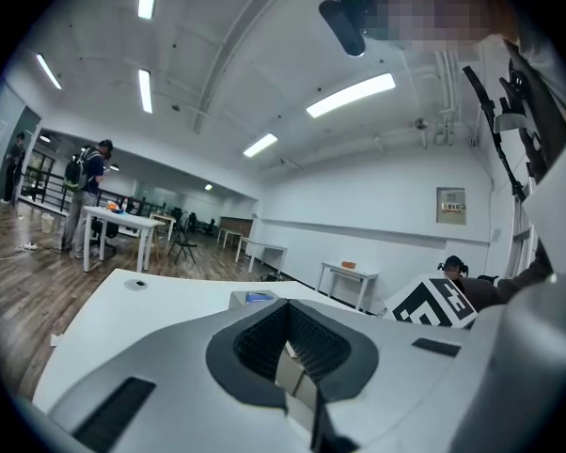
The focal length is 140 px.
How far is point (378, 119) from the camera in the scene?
1816mm

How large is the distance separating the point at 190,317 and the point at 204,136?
4.83m

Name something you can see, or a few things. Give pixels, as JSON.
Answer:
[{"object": "person", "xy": [87, 195]}]

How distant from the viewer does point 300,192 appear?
3677 mm

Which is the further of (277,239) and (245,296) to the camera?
(277,239)

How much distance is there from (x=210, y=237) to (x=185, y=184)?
2483 millimetres

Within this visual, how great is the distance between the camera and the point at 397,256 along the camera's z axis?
6.088ft

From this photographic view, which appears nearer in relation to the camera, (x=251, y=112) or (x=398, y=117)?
(x=398, y=117)

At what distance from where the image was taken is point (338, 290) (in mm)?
2452

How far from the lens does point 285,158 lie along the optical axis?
3521mm

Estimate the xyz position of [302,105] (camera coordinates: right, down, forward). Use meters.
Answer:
(0.337, -2.208, 2.136)

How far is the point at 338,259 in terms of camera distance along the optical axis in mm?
2623

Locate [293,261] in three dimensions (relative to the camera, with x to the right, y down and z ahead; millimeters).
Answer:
(267, 875, 3450)

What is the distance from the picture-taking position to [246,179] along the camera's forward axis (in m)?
4.53

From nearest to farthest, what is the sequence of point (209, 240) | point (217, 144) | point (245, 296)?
point (245, 296) → point (217, 144) → point (209, 240)

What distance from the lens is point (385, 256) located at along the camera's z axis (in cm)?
198.8

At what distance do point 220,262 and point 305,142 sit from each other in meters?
3.56

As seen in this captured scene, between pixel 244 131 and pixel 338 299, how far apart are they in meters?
4.41
